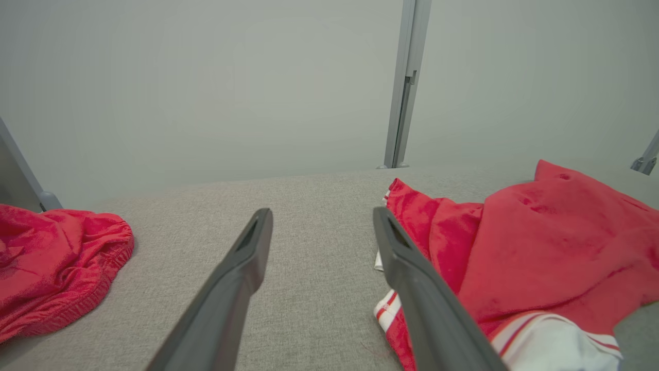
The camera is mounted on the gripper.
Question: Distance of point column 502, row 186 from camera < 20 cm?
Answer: no

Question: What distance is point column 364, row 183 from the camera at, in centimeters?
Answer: 41 cm

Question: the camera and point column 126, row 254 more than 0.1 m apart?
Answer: yes

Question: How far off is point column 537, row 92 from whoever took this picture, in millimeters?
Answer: 727 mm

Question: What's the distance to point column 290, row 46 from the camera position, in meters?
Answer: 0.58 m

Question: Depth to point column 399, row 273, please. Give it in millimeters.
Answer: 77 mm

